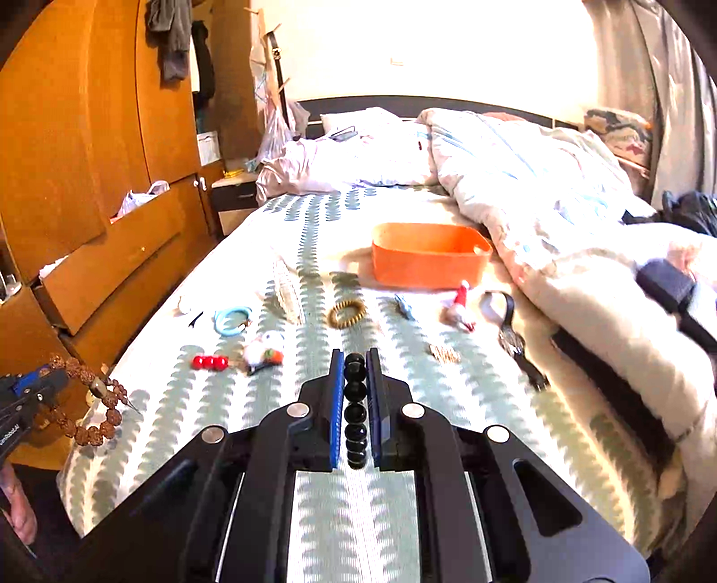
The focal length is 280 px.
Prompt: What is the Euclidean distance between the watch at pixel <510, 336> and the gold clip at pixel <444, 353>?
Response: 4.4 inches

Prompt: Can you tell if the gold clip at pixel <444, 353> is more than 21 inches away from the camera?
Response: no

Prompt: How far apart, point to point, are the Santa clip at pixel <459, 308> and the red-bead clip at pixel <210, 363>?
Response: 13.7 inches

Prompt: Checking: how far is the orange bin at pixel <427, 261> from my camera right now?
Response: 16.1 inches

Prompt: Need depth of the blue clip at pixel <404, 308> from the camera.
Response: 15.3 inches

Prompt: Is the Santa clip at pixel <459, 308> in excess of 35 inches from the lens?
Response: no

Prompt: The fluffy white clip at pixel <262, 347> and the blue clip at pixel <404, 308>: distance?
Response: 7.9 inches

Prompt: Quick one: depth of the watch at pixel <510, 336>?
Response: 13.4 inches

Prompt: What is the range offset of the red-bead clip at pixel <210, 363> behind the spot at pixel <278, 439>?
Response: 10.5 inches

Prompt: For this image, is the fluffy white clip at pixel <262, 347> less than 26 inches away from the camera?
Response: yes

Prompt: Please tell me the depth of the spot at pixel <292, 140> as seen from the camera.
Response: 52.8 inches

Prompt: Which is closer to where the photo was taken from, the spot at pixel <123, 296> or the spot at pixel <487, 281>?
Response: the spot at pixel <487, 281>

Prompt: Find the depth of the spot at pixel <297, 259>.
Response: 22.0 inches

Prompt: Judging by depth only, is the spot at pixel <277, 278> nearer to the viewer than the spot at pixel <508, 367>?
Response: no

